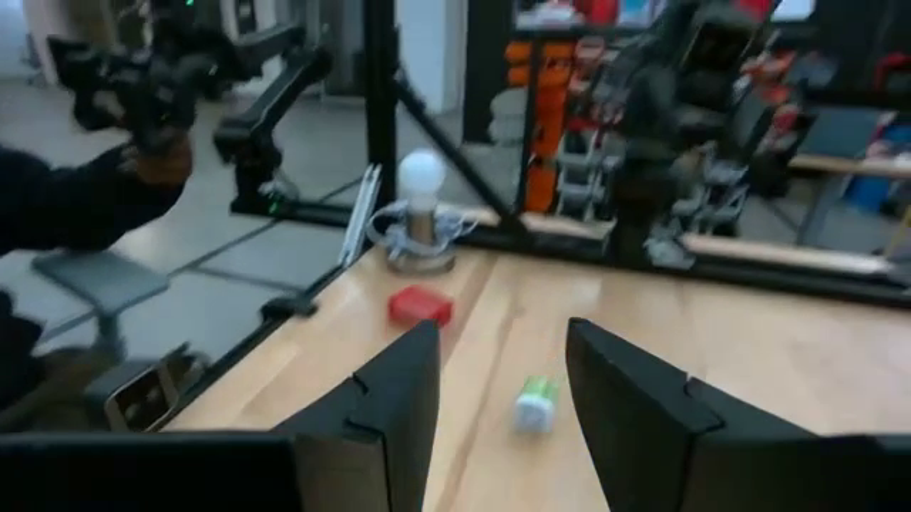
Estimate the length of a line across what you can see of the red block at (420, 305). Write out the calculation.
True span ≈ 6.7 cm
Endpoints: (387, 304), (451, 307)
Span in the image = √((451 - 387)² + (307 - 304)²) = 64 px
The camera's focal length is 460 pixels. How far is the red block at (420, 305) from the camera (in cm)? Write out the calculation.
Depth = focal length × true span / span in the image = 460 × 6.7 / 64 = 48.2 cm
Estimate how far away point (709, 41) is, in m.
0.38
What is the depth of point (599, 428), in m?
0.09
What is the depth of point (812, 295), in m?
0.58
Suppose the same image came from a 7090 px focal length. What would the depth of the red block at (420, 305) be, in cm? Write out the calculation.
Depth = focal length × true span / span in the image = 7090 × 6.7 / 64 = 742.2 cm
